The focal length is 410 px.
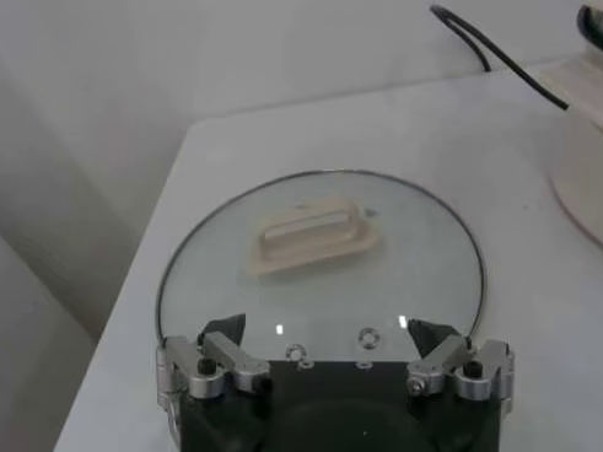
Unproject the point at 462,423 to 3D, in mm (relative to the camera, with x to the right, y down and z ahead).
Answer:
(54, 66, 134)

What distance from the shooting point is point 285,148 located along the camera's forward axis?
20.45 inches

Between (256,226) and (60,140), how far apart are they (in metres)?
0.48

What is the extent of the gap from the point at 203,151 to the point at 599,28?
0.44m

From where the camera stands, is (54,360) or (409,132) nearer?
(409,132)

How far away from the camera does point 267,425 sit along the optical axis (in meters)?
0.13

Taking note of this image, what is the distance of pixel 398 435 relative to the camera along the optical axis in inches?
4.88

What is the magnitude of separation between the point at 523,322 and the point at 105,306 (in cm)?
86.0

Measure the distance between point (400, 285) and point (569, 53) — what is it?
1.678 feet

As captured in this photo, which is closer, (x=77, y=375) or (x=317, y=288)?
(x=317, y=288)

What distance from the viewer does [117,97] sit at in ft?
1.96

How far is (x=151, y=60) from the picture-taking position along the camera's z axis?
564 mm

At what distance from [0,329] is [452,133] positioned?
67.7 centimetres

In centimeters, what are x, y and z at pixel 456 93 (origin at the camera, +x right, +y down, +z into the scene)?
(21.5, -18.3, 55.6)

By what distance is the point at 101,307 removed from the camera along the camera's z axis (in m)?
0.90

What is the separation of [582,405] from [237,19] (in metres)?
0.55

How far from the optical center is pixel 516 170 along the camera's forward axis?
1.361 ft

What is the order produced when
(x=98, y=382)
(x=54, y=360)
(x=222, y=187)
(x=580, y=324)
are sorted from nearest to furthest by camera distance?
(x=580, y=324) < (x=98, y=382) < (x=222, y=187) < (x=54, y=360)

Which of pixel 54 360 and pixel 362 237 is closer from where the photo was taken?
pixel 362 237

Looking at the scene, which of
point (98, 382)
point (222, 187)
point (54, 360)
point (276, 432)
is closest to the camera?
point (276, 432)

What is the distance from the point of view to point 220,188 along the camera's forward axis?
48.0cm

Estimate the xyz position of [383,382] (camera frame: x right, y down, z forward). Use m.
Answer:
(0.032, 0.060, 0.154)

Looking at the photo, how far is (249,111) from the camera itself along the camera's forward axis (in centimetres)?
61.5
